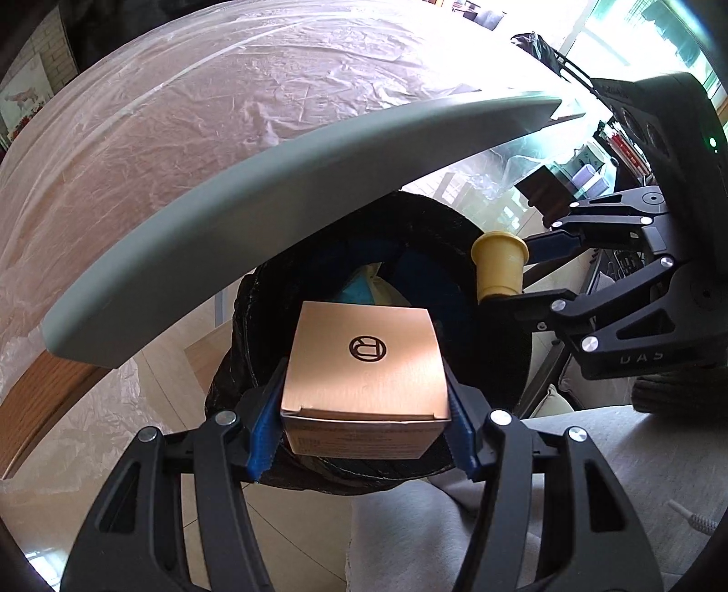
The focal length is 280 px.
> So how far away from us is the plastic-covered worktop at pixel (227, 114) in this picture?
around 3.6in
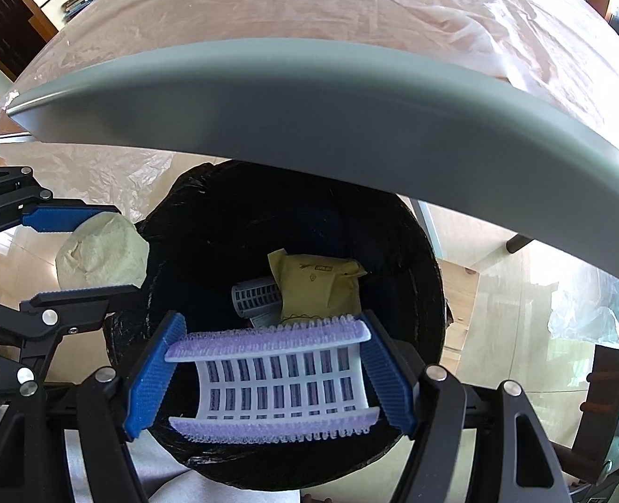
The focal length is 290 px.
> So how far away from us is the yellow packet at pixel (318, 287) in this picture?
around 10.0in
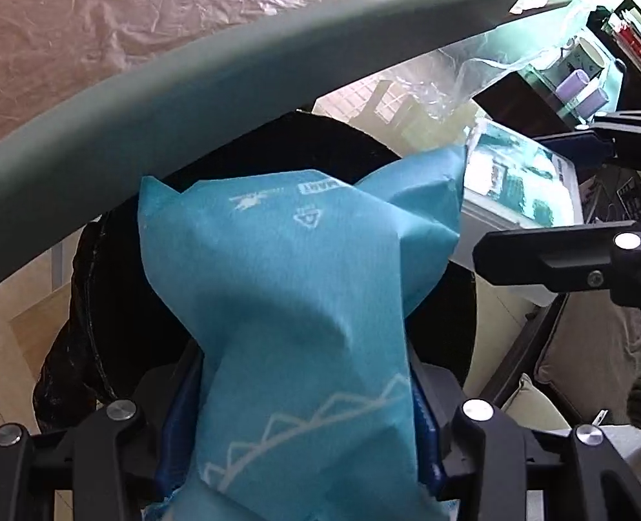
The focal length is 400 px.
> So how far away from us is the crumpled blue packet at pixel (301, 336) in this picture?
around 2.9in
